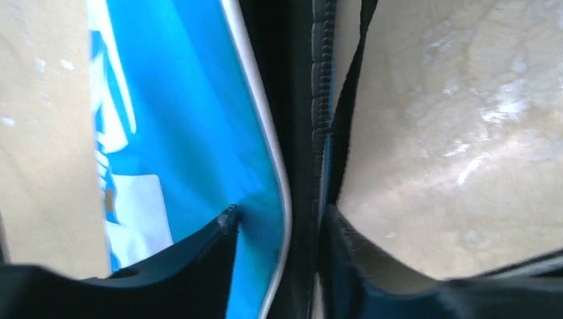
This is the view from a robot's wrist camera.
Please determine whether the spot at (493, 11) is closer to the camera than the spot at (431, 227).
yep

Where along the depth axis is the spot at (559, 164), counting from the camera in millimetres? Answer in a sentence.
Its depth is about 159 mm.

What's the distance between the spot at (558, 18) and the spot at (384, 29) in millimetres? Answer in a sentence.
My estimate is 79 mm.

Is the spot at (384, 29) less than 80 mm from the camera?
nope

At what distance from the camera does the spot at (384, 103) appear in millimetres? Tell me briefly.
Around 175 mm.

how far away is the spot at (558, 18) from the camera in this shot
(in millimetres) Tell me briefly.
Roughly 143 mm from the viewpoint.

